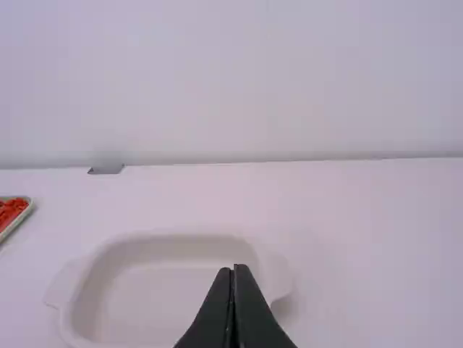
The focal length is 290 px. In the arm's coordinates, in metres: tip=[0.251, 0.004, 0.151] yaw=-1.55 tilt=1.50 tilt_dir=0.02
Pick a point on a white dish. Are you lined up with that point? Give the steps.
White dish: pixel (135, 293)
Going straight down, the gripper lands: below the image
Gap right in the image: about -0.112 m
Gap up in the image: about 0.142 m
Image right, in the arm's axes = (cos(yaw), sin(yaw)) = (cos(-1.55), sin(-1.55)) = (0.021, -1.000)
Image up, in the arm's axes = (-sin(yaw), cos(yaw)) = (1.000, 0.021)
Move = gap right * image right + gap up * image up = -0.112 * (0.021, -1.000) + 0.142 * (1.000, 0.021) = (0.140, 0.115) m
New position = tip + move = (0.251, 0.004) + (0.140, 0.115) = (0.391, 0.119) m
Length of the move = sqrt(0.140^2 + 0.115^2) = 0.181 m
Lined up (within 0.02 m)? 0.181 >= 0.02, so no
